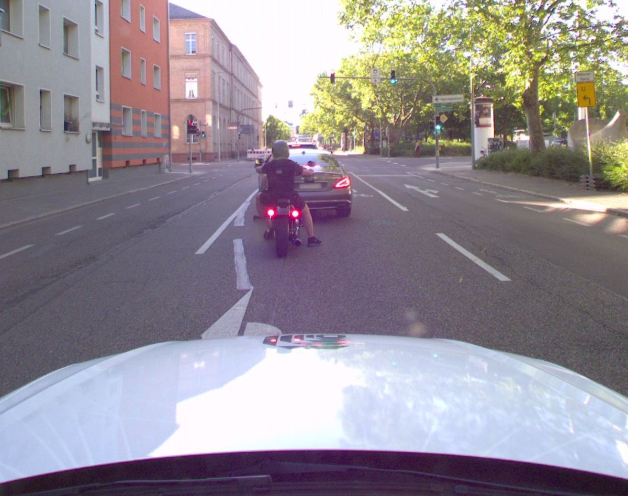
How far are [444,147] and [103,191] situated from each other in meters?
40.5

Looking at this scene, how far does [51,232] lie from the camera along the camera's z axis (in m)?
9.99

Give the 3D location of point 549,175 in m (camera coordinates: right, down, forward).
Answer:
(8.56, -2.68, 18.66)

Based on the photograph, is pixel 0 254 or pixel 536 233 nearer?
pixel 0 254

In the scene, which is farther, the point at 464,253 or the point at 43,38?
the point at 43,38

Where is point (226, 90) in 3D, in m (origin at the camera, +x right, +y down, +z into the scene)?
(-10.06, -17.72, 55.36)

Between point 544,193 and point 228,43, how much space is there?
48.6 meters

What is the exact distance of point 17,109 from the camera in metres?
14.6

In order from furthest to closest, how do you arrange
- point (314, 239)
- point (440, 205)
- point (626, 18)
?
point (626, 18), point (440, 205), point (314, 239)

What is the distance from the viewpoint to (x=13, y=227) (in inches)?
421

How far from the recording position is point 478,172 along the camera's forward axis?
2388cm

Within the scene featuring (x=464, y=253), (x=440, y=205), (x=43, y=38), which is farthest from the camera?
(x=43, y=38)

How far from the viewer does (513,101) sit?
2100 cm

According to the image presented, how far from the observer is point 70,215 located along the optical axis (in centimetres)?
1234

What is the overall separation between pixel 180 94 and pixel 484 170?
3212cm

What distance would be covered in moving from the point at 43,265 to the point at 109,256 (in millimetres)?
870

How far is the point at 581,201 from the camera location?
1289 centimetres

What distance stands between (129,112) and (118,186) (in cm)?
630

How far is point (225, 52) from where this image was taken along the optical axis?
177 feet

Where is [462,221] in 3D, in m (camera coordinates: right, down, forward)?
(2.86, -0.56, 10.05)

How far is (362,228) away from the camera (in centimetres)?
919

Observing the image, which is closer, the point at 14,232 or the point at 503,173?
the point at 14,232

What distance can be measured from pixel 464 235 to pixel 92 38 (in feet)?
57.3
